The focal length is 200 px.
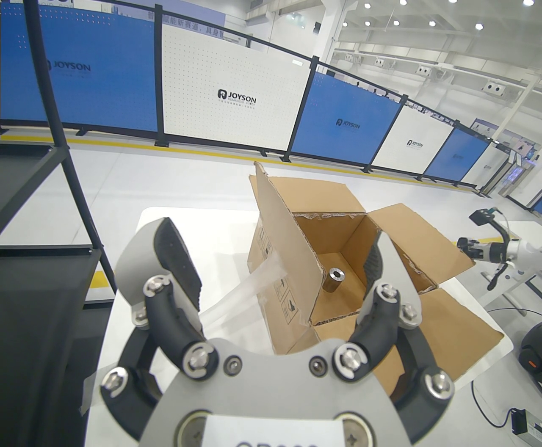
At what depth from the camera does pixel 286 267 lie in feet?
0.935

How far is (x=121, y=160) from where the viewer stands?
1739 millimetres

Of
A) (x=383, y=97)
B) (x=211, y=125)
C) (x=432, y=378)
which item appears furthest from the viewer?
(x=383, y=97)

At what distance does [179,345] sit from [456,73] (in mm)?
6160

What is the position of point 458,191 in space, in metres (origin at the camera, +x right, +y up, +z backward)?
(3.559, 0.628, -3.762)

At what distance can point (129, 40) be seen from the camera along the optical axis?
5.029 feet

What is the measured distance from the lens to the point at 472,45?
11.285ft

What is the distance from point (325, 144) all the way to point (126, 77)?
2.276 m

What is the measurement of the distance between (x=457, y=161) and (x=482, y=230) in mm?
1612

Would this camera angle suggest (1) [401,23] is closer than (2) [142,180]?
No

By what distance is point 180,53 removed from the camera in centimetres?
169.5

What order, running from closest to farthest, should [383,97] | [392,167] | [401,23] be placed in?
[383,97]
[392,167]
[401,23]

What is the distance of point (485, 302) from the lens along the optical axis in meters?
1.291

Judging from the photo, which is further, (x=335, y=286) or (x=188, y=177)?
(x=188, y=177)

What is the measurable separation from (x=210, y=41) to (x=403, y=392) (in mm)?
2421

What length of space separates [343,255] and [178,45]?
2.211 meters

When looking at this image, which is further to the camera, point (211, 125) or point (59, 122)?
point (211, 125)

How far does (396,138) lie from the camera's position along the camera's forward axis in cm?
294.7

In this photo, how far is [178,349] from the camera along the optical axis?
6.3 cm

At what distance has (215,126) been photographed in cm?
218.8

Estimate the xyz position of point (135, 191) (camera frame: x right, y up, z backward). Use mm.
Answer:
(-1059, 248, -1495)

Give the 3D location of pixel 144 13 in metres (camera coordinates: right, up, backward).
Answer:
(-1.054, 1.689, -1.464)

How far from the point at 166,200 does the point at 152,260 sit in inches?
64.90
